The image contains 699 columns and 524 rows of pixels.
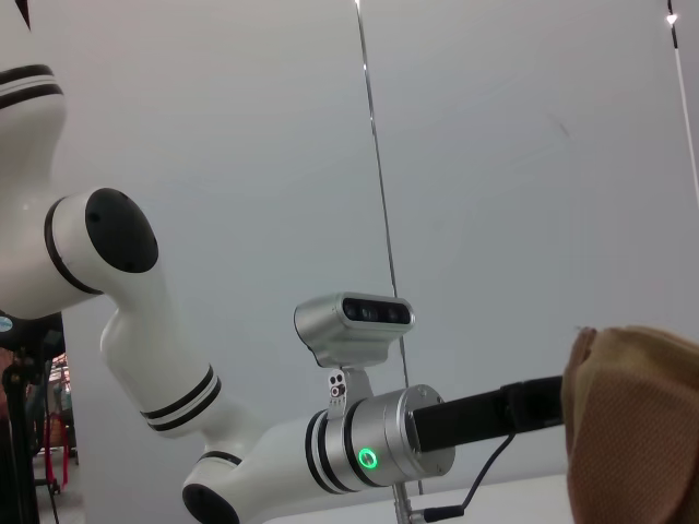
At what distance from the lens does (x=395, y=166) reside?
2.769ft

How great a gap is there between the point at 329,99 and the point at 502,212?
264 millimetres

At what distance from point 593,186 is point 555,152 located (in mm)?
64

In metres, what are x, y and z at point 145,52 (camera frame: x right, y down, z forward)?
(-0.271, -0.271, 0.856)

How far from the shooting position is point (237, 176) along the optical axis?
2.794ft

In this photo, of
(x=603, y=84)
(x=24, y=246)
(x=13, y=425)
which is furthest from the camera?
(x=13, y=425)

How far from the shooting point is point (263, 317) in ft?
2.800

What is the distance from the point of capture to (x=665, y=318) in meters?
0.835

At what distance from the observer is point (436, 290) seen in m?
0.846

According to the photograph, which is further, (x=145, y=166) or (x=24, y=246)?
(x=145, y=166)

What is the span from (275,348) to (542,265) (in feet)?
1.169

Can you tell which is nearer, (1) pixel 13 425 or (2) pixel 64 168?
(2) pixel 64 168

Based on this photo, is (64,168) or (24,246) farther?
(64,168)

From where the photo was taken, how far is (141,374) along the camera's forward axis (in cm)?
48.6

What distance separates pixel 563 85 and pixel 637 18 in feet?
0.398

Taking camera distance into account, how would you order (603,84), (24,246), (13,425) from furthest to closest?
(13,425), (603,84), (24,246)

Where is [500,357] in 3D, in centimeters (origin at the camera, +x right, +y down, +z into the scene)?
(18.3, 12.0, 84.4)

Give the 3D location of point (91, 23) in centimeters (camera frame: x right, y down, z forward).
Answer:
(-34.2, -30.9, 85.9)

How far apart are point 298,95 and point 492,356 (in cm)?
41.5

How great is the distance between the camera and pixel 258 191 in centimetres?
85.1

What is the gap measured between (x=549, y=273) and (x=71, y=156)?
0.629m

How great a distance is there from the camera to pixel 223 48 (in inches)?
33.49

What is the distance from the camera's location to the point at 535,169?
83.7 centimetres
